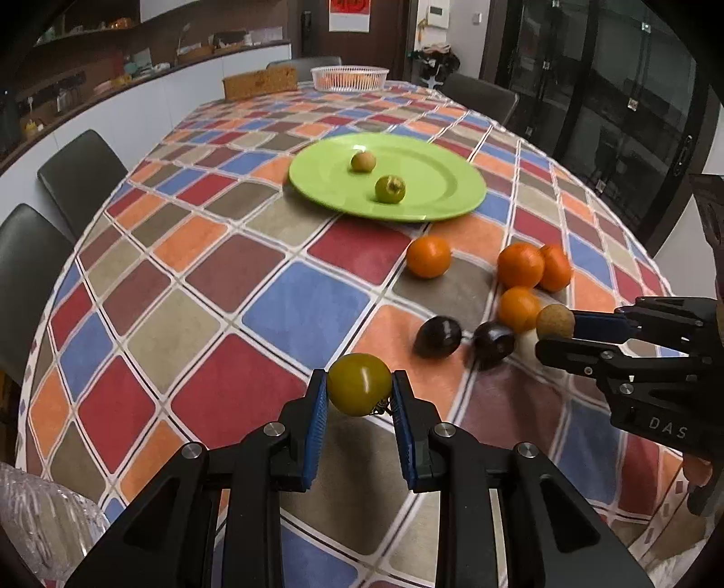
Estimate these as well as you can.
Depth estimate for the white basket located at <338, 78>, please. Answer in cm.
Roughly 65.6cm from the viewpoint.
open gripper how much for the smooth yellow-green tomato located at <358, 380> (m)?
Just about 0.027m.
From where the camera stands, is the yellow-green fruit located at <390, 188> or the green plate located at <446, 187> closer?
Closer: the yellow-green fruit
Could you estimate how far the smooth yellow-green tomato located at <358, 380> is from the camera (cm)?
Approximately 10.6cm.
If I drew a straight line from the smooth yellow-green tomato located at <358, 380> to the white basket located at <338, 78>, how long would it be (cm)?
approx 93.3cm
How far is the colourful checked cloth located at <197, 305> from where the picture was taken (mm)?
Around 184mm.
